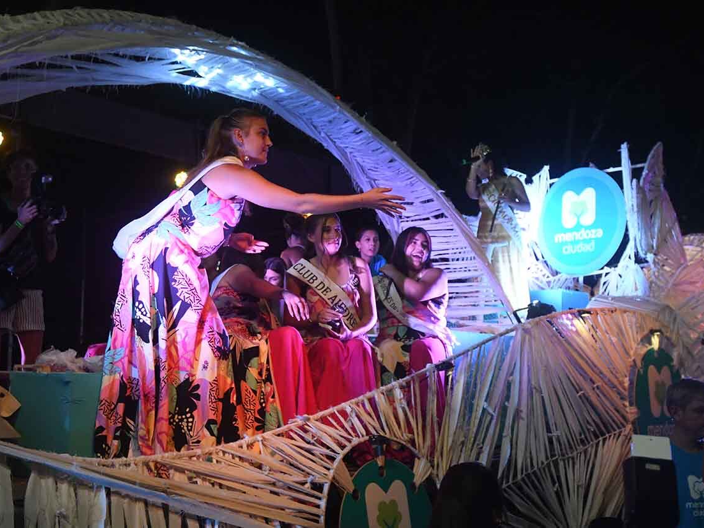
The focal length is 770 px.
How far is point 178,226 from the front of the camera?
356 centimetres

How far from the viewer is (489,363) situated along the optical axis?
395 centimetres

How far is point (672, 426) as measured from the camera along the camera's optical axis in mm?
4486

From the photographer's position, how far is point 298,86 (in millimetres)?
4098

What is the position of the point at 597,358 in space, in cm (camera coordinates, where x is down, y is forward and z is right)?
(54, 442, 140)

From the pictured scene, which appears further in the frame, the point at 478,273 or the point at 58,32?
the point at 478,273

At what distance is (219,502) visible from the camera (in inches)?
107

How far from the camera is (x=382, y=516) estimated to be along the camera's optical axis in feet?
10.9

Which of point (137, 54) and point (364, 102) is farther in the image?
point (364, 102)

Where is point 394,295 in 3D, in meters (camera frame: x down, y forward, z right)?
(0.21, 5.26, 0.29)

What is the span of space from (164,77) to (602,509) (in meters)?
3.32

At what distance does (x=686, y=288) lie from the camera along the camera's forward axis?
17.6 feet

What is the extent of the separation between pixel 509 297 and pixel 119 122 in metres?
4.00

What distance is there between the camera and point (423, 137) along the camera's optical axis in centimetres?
1545

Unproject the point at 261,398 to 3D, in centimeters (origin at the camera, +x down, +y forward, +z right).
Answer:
(68, 388, -45)

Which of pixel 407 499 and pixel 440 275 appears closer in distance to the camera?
pixel 407 499

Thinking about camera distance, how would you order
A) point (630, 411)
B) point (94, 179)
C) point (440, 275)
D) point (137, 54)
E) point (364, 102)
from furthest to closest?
point (364, 102)
point (94, 179)
point (440, 275)
point (630, 411)
point (137, 54)

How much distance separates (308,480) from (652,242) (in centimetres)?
379

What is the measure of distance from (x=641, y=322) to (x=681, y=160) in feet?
55.7

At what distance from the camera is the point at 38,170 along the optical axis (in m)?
4.59

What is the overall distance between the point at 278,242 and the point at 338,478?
5879mm

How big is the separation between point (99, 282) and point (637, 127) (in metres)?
14.8

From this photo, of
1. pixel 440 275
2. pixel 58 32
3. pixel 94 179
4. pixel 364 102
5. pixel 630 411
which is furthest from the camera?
pixel 364 102
